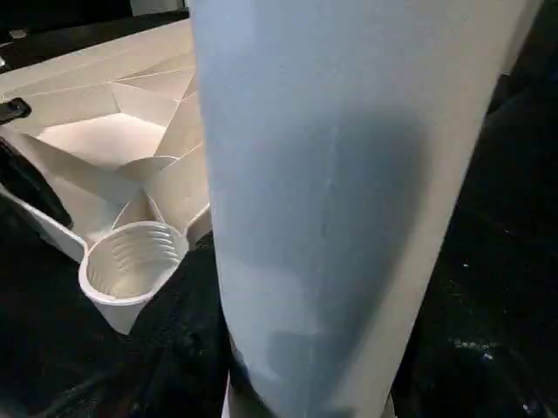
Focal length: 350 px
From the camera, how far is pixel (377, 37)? Somewhere near 0.039m.
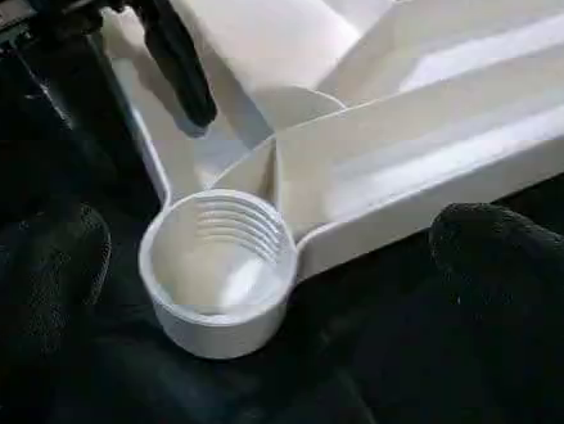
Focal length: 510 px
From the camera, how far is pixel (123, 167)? Somewhere near 0.237m.
